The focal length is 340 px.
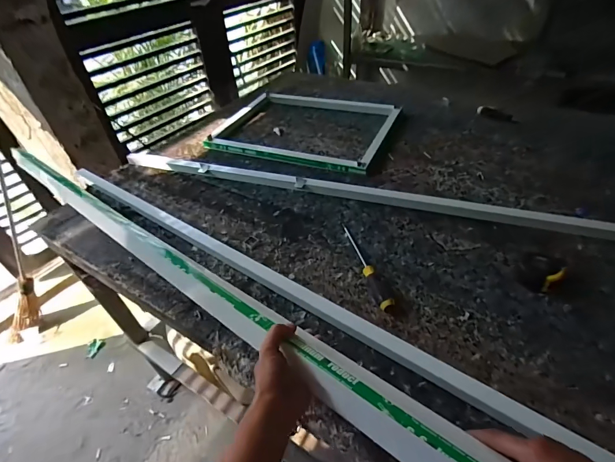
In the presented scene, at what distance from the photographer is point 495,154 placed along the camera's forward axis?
37.72 inches

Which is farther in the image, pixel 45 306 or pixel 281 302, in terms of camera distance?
pixel 45 306

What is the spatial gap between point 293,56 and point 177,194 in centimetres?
214.8

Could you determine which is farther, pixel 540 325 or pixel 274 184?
pixel 274 184

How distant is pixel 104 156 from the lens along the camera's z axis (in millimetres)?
1390

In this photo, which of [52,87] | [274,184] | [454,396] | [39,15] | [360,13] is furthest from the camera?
[360,13]

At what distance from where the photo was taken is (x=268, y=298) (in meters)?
0.662

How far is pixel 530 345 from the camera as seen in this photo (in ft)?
1.780

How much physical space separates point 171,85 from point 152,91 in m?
0.160

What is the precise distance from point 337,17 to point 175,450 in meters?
2.813

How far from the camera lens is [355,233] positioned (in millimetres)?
769

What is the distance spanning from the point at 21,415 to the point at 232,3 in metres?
2.711

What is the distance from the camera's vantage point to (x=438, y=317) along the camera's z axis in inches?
23.45

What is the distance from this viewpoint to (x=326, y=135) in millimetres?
1135

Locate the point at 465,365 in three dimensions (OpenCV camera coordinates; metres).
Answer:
(0.248, 0.210, 0.537)

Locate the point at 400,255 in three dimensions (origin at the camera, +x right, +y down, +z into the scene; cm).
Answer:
(19.3, 5.0, 71.3)

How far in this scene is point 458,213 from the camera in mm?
796

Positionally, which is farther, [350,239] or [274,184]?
[274,184]

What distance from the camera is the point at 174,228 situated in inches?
32.72

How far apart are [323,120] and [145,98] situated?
56.69 inches

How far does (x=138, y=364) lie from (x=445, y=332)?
1511 mm

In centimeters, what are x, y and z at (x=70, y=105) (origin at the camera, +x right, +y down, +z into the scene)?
(-84.8, -45.1, 122.8)

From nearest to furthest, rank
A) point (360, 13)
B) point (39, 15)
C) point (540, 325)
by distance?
point (540, 325) → point (39, 15) → point (360, 13)
